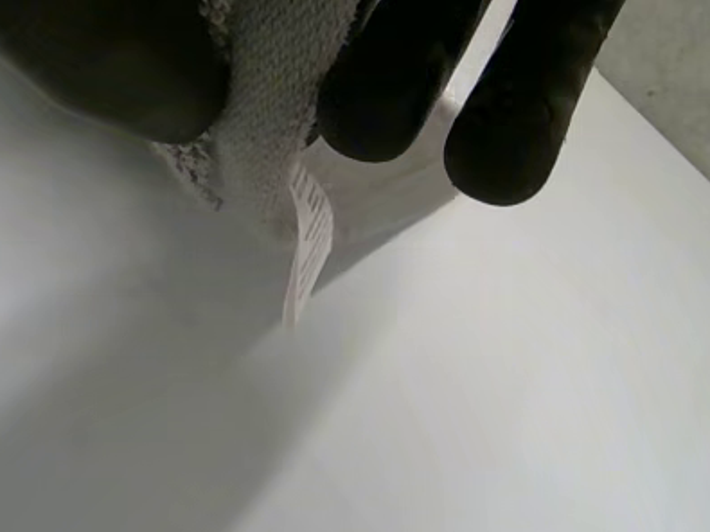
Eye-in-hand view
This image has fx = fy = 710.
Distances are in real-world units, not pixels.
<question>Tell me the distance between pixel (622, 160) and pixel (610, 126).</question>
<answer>0.042 metres</answer>
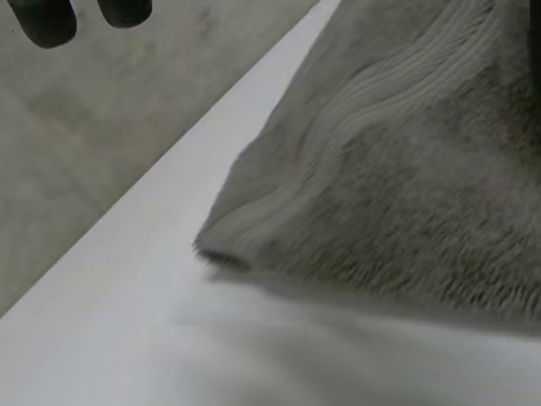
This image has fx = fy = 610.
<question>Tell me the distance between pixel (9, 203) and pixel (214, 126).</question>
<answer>0.201 metres</answer>
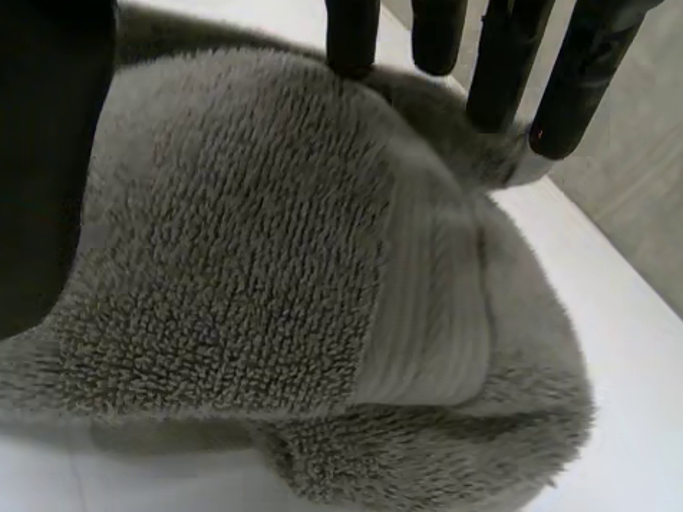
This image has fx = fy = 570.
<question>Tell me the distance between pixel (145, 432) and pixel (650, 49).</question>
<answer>0.571 metres</answer>
